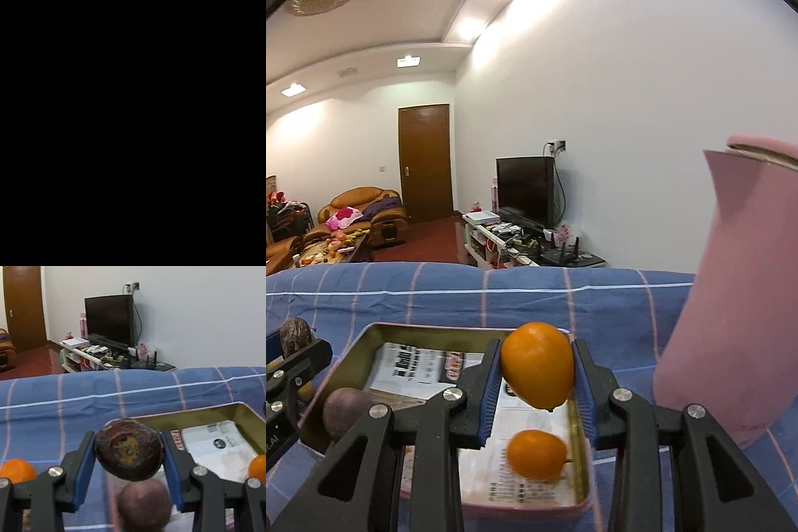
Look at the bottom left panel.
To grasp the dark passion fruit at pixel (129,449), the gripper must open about 0.042 metres.
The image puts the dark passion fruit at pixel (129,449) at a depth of 0.099 metres.
